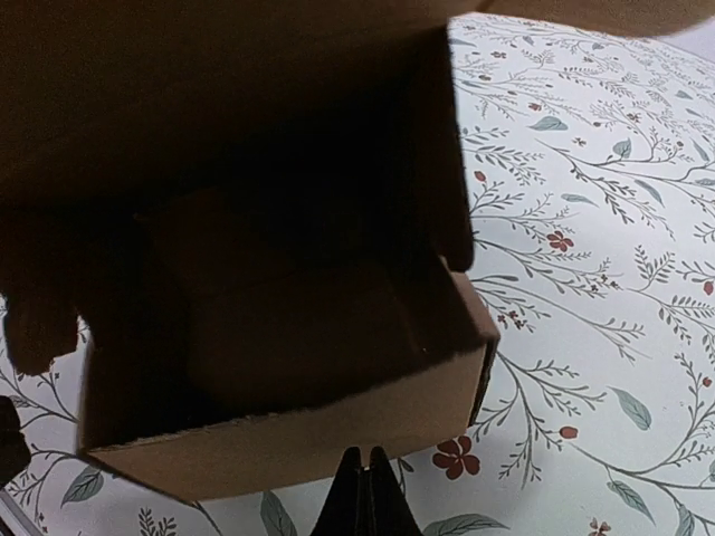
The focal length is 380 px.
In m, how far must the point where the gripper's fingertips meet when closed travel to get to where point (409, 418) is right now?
0.02

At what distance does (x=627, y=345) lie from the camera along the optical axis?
146 millimetres

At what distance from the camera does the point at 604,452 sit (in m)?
0.12

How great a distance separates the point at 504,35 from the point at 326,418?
16.98 inches

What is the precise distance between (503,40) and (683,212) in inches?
10.39

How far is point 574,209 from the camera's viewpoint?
196 millimetres

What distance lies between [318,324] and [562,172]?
178mm

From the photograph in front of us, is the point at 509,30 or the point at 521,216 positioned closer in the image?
the point at 521,216

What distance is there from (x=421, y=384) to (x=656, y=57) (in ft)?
1.75

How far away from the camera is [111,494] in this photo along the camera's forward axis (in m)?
0.13

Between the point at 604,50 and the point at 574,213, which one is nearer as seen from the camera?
the point at 574,213

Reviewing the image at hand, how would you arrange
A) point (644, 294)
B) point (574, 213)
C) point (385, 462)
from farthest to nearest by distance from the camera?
point (574, 213), point (644, 294), point (385, 462)

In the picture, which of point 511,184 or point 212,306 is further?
point 511,184

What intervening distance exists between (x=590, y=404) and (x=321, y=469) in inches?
4.45

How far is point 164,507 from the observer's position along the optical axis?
124 millimetres

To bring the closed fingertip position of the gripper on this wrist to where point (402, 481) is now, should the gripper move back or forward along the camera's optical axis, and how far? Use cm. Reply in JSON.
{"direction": "forward", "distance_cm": 3.4}

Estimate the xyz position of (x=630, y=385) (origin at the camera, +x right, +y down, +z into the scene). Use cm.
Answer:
(12.2, 5.4, 13.5)

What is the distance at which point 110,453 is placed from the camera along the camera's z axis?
77 millimetres

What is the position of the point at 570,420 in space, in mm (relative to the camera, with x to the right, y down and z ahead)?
(87, 64, 132)

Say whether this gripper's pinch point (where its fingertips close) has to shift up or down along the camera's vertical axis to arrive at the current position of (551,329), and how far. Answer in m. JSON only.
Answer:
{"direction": "up", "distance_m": 0.024}

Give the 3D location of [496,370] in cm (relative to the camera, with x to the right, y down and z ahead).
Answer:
(5.8, 4.4, 15.0)

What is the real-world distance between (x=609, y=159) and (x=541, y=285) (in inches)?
5.14

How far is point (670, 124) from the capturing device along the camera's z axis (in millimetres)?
246

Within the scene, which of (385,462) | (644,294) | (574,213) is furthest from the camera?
(574,213)

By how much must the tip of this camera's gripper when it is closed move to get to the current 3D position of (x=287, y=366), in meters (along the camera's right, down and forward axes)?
(-0.030, -0.011, 0.058)

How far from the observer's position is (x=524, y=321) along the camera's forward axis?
16.1 cm

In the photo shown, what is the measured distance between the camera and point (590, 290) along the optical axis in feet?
0.54
